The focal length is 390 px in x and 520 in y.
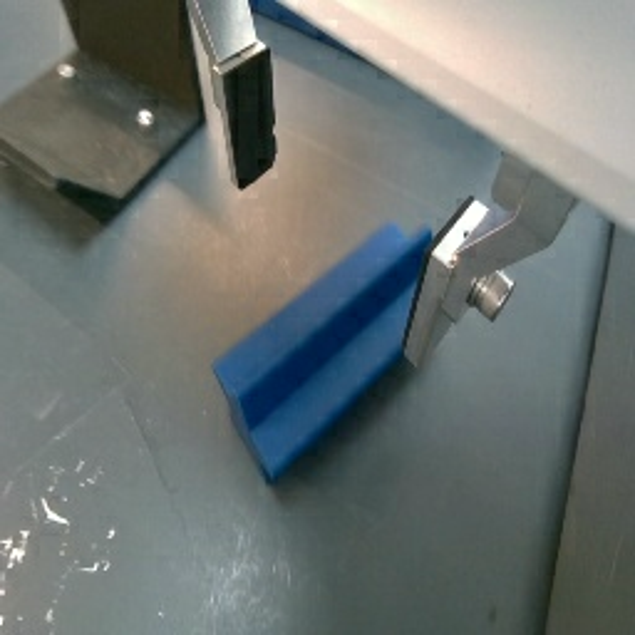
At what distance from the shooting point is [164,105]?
0.259m

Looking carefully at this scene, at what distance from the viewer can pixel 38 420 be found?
0.171 m

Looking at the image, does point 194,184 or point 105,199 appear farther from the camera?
point 194,184

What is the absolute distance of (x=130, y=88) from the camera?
0.267 metres

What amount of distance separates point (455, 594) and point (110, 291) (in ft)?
0.628

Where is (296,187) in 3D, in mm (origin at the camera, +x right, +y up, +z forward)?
(-9, 60, 239)

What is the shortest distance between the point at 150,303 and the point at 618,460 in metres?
0.214

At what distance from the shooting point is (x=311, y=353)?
5.82 inches

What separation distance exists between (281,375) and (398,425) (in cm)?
6.3

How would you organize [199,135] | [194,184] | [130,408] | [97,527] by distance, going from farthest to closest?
[199,135]
[194,184]
[130,408]
[97,527]

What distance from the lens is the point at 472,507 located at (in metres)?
0.159

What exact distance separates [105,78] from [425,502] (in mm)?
290

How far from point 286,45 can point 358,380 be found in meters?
0.244

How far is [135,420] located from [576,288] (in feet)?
0.760

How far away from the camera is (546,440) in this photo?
0.172 m

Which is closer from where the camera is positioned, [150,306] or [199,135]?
[150,306]

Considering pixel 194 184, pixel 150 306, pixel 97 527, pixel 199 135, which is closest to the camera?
pixel 97 527

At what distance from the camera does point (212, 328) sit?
0.636ft

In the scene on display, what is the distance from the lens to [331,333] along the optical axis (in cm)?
15.1

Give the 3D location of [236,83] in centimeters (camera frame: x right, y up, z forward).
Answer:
(-2.7, 6.4, 14.0)

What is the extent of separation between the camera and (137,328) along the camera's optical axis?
19.3 centimetres

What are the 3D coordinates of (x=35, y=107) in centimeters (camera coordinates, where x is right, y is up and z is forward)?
(-18.4, 10.5, 25.7)
